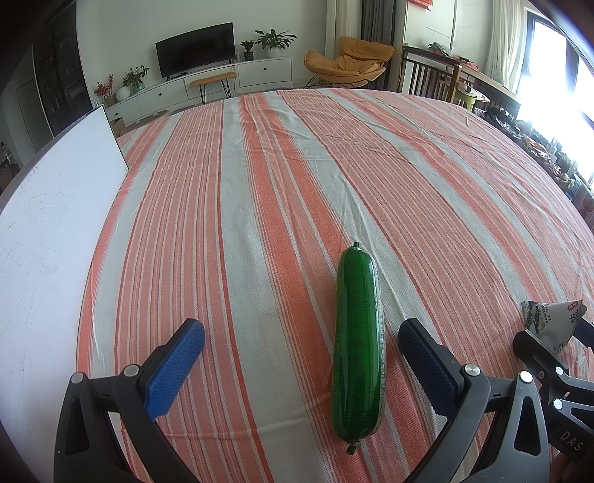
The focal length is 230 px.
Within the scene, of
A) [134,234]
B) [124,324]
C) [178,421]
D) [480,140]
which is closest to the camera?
[178,421]

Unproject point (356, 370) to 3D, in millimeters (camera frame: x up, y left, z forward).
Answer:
(-45, -22, 80)

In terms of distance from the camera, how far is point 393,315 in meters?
0.114

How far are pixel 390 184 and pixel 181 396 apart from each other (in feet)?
0.699

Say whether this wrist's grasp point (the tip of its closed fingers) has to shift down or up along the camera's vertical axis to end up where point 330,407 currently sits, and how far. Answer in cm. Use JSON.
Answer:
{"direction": "down", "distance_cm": 2.9}

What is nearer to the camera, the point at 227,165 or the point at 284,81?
the point at 227,165

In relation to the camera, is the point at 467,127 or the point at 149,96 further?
the point at 149,96

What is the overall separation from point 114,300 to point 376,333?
162mm

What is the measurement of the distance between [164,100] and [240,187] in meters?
2.610

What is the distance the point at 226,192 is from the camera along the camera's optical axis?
0.572 ft

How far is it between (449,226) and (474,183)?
0.354 ft

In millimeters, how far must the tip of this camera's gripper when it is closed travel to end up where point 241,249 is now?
54

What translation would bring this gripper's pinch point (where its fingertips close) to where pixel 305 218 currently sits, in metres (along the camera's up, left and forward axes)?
(0.060, -0.004, 0.025)

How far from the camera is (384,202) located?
0.550 ft

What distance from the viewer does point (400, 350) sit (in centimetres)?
10.2

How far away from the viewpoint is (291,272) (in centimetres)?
13.1

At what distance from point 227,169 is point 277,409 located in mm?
194

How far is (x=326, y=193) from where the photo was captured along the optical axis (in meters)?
0.172

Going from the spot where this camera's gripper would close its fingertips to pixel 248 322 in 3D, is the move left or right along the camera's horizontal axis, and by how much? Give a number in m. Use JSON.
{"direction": "left", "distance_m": 0.026}

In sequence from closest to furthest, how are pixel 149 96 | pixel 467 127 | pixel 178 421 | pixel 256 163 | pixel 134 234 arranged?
pixel 178 421 → pixel 134 234 → pixel 256 163 → pixel 467 127 → pixel 149 96

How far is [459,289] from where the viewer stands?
4.77 inches

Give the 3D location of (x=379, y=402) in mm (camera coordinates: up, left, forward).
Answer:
(-58, -31, 73)

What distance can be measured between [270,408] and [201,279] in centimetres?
8.3

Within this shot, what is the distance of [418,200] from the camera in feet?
0.559

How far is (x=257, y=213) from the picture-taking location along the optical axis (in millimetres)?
159

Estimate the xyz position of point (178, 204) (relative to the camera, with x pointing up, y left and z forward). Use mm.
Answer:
(42, 101, 168)
